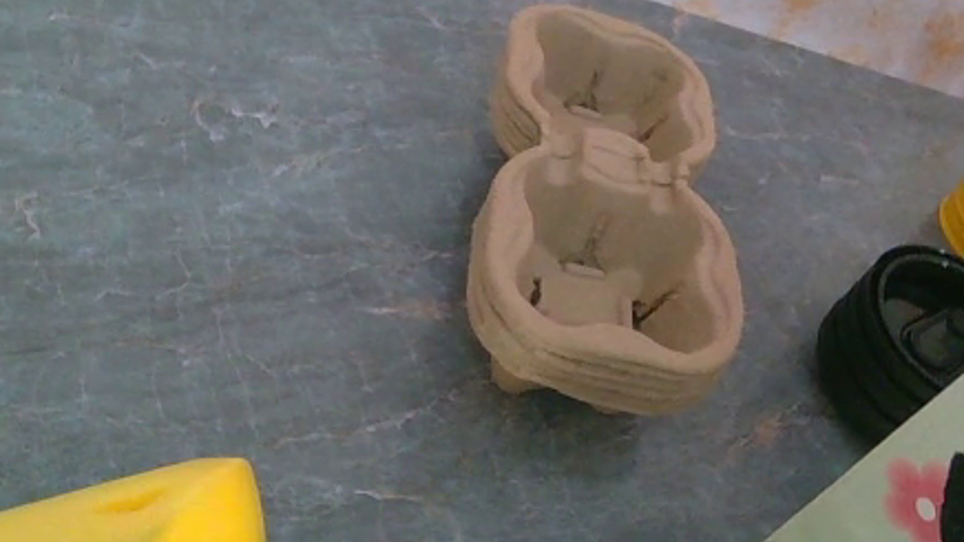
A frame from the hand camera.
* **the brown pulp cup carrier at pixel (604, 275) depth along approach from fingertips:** 0.258 m
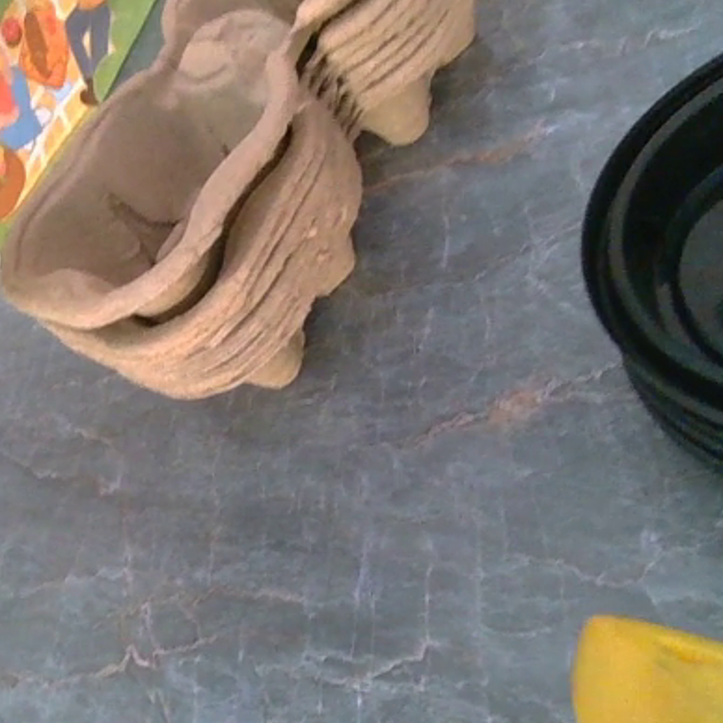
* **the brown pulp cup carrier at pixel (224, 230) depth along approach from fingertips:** 0.126 m
